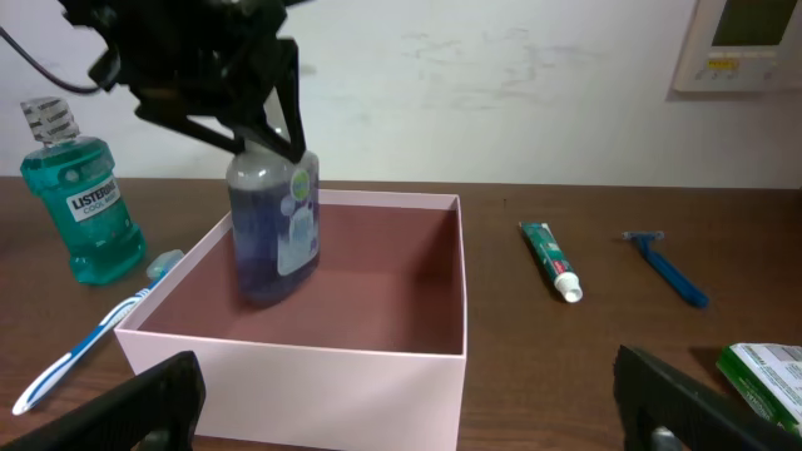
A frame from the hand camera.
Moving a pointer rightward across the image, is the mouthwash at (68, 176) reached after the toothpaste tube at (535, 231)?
no
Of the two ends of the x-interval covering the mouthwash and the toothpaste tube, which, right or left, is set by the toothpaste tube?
right
